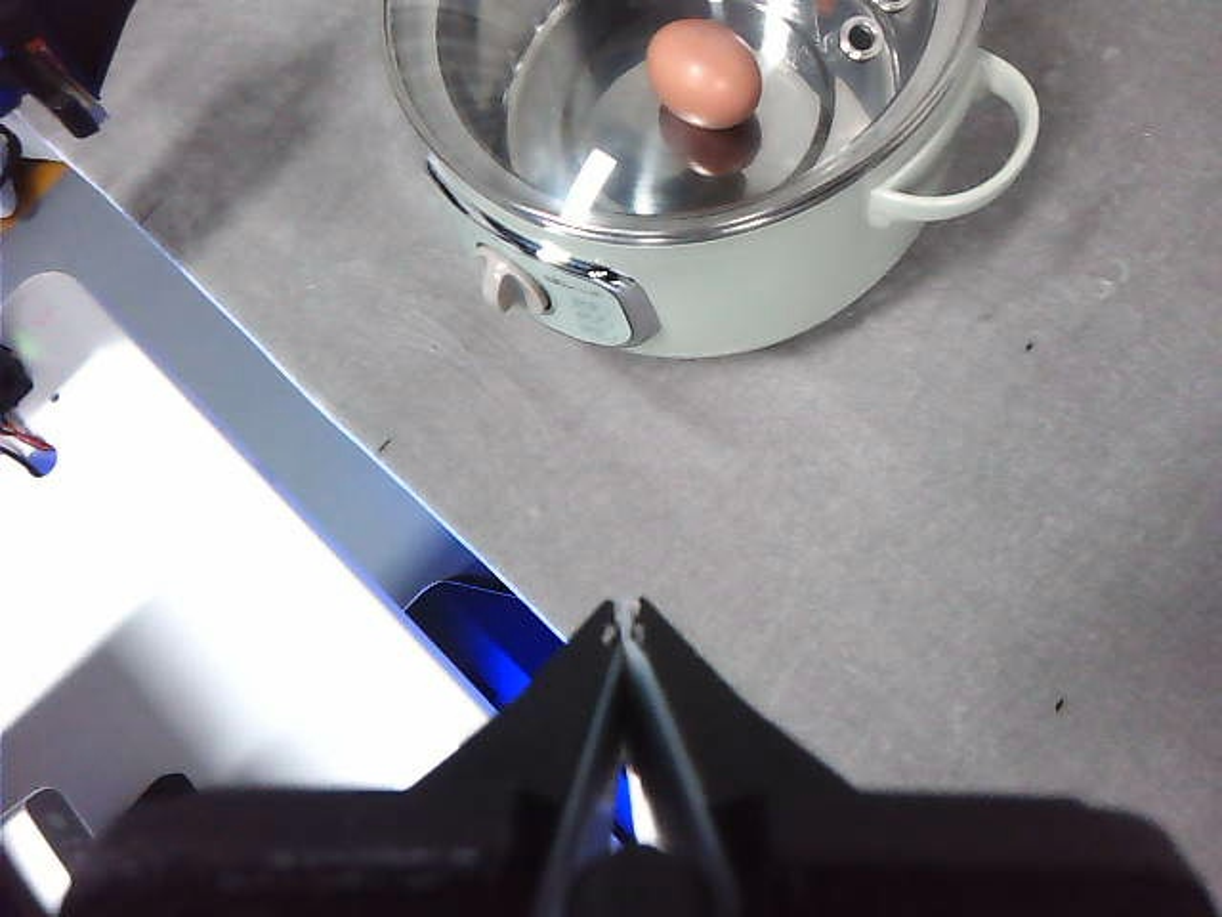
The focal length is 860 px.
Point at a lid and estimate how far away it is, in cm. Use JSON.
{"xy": [573, 77], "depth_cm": 45.4}
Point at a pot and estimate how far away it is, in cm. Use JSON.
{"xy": [745, 287], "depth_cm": 35.1}
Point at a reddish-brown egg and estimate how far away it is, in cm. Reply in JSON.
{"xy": [701, 71], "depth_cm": 38.3}
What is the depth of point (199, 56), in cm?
54.9
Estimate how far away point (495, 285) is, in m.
0.369
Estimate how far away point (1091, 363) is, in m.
0.412
